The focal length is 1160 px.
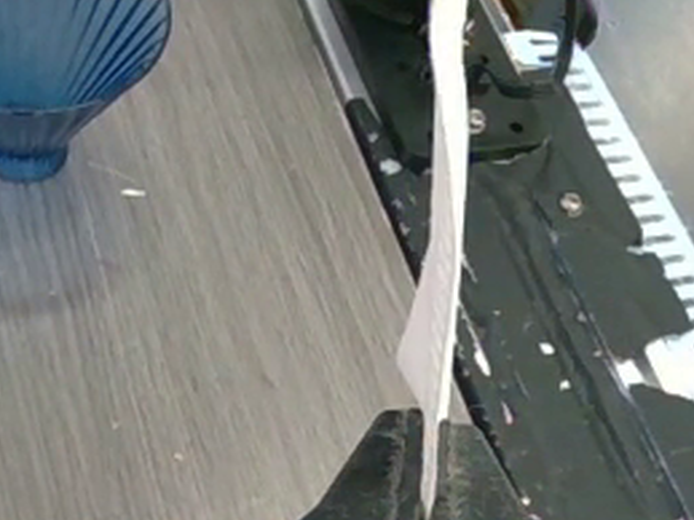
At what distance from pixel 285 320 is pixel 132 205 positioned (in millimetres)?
74

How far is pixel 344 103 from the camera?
0.51 meters

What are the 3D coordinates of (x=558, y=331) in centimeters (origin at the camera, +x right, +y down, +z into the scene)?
(8.5, 2.8, 45.7)

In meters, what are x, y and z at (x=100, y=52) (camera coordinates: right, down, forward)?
(-0.087, -0.074, 0.425)

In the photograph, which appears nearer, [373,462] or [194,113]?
[373,462]

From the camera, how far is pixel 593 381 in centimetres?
44.6

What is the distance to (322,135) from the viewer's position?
49.2 centimetres

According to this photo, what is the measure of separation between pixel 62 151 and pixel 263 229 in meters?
0.08

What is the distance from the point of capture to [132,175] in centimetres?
45.7

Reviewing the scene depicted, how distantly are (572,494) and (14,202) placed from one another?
23.1cm

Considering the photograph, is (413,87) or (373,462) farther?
(413,87)

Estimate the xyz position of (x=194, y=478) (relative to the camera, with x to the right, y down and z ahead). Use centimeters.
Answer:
(-5.0, 7.3, 39.0)

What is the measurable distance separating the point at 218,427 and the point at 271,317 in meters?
0.05

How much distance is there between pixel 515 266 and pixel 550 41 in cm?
14.0

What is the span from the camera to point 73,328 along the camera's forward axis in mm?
414

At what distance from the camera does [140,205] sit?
45.0 centimetres

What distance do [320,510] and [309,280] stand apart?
0.34 metres

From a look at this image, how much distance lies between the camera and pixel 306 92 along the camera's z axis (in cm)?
50.3

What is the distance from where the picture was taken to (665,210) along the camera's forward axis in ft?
1.67

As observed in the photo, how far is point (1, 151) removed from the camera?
426 mm
